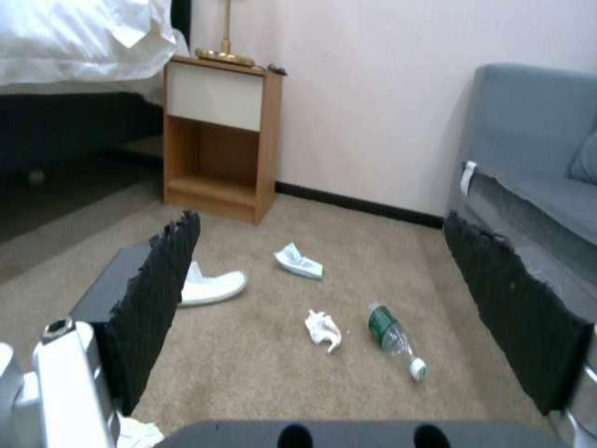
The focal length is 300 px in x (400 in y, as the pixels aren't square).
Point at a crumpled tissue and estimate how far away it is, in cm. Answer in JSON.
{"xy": [323, 328], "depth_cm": 73.3}
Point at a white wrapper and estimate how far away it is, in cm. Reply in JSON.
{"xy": [300, 261], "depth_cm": 95.8}
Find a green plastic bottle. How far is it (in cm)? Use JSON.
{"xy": [392, 333], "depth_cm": 69.9}
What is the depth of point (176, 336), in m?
0.661
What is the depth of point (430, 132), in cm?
139.5
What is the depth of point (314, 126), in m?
1.472
